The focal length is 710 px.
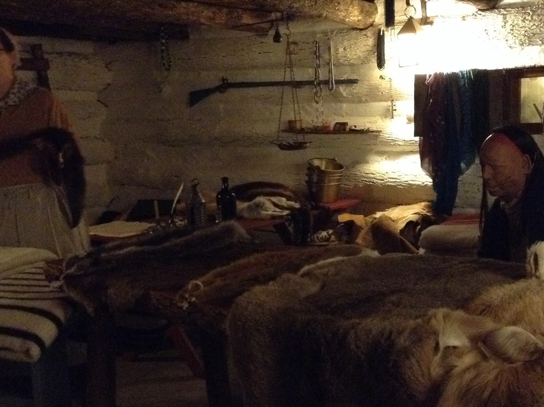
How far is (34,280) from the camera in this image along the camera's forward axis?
2.73 meters

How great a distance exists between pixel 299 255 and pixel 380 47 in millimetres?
3747

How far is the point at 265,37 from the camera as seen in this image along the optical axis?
6.63 m

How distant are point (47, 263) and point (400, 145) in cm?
382

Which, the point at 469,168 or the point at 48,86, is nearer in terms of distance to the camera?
the point at 469,168

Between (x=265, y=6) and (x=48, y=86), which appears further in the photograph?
(x=48, y=86)

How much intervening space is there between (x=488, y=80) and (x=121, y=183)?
414 centimetres

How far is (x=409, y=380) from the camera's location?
5.04 ft

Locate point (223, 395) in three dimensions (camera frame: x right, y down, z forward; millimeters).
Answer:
(-213, 849, 3193)

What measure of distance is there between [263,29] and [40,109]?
336cm

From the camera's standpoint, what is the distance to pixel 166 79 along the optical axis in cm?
727

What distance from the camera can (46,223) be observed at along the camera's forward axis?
360 centimetres

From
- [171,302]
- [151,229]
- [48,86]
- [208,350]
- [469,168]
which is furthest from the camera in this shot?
[48,86]

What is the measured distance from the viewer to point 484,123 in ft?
17.2

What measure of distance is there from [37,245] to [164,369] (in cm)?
142

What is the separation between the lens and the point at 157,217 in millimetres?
5127

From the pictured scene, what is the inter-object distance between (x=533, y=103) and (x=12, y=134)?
3984mm

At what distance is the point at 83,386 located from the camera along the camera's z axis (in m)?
3.81

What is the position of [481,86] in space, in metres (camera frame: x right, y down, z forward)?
(1.56, -0.87, 5.25)

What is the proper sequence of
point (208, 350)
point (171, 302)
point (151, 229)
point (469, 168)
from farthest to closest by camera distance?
point (469, 168) > point (151, 229) > point (208, 350) > point (171, 302)

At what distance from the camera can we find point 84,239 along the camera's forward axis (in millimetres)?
3842

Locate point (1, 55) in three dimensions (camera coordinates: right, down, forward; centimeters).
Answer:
(-131, -72, 352)

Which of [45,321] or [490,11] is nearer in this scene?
[45,321]
